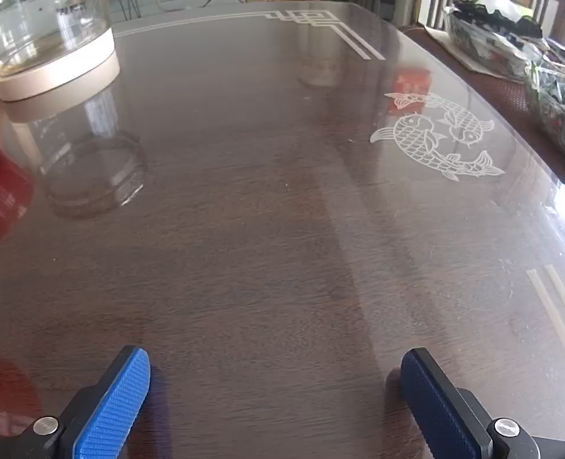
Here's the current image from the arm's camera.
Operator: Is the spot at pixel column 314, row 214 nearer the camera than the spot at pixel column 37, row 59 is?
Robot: Yes.
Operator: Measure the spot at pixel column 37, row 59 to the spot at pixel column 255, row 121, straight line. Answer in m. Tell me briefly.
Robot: About 0.247 m apart.
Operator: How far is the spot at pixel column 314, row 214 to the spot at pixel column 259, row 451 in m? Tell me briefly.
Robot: About 0.103 m.
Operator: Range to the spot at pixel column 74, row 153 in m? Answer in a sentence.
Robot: It's 0.201 m away.
